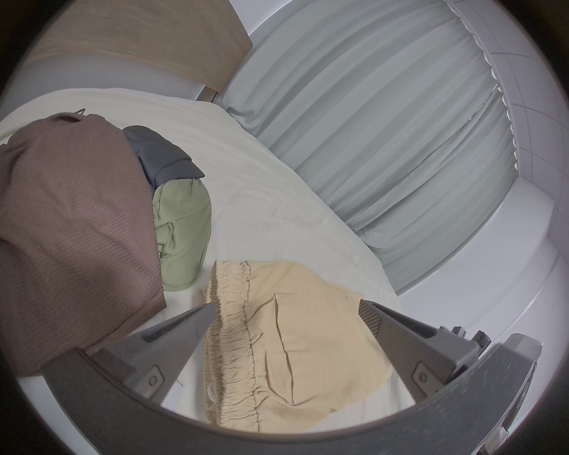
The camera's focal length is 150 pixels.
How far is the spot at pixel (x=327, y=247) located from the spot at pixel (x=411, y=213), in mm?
1164 mm
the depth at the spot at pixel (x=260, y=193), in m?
0.406 m
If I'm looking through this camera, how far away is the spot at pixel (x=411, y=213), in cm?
111.9 cm
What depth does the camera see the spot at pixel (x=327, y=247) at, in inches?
20.3 in
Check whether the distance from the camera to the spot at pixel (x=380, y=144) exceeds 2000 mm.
No
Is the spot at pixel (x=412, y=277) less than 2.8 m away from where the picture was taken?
Yes
